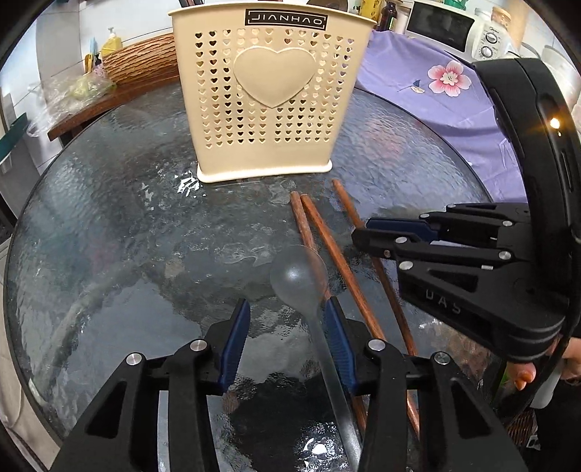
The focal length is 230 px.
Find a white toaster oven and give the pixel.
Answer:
(448, 27)

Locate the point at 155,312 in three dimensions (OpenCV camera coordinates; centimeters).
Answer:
(-8.9, 4.9, 12.3)

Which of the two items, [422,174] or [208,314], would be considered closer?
[208,314]

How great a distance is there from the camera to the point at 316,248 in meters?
0.163

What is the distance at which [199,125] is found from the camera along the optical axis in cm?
14.8

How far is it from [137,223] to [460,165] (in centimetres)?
46.7

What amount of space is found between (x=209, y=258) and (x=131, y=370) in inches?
4.07

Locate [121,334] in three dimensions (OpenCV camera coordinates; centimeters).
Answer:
(-11.4, 6.5, 10.9)

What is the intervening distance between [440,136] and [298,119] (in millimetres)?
383

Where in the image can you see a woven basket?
(143, 59)

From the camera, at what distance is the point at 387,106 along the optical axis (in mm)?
405

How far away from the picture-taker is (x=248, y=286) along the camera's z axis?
14.3 cm

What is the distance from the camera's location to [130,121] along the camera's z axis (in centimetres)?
28.9

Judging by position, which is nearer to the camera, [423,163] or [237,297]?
[237,297]

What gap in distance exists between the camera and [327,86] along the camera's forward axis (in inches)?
5.68

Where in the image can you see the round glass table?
[105,237]

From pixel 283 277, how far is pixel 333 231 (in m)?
0.058

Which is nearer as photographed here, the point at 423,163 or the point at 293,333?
the point at 293,333

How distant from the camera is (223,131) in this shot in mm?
160

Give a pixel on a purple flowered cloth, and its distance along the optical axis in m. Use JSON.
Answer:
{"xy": [436, 88], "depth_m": 0.514}

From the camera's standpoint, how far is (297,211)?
0.176 m

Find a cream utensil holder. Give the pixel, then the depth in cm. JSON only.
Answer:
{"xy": [268, 103], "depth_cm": 14.6}

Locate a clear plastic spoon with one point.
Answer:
[300,277]
